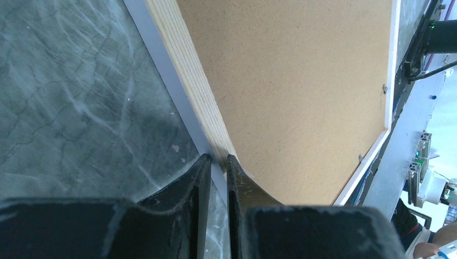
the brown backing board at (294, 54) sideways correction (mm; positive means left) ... -61
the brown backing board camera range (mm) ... 194
